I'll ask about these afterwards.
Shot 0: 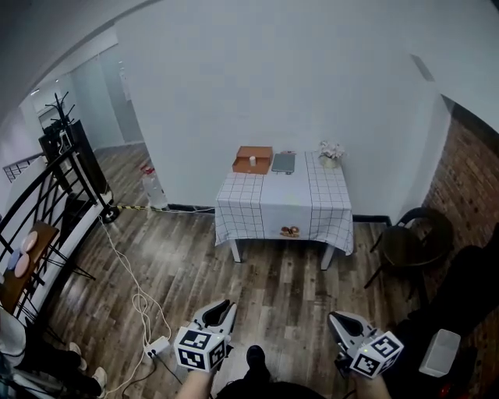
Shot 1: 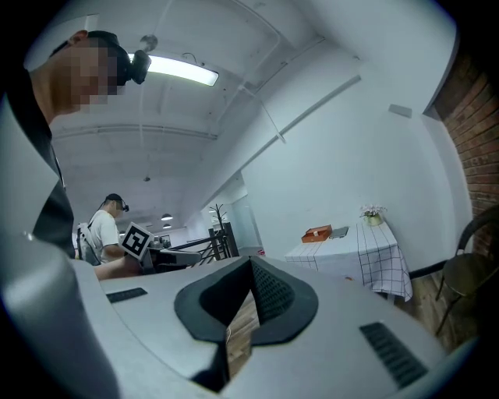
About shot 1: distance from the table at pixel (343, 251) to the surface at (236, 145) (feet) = 8
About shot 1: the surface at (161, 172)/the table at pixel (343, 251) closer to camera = table at pixel (343, 251)
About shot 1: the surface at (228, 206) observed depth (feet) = 19
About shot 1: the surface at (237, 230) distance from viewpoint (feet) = 19
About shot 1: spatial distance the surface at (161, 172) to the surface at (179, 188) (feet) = 6
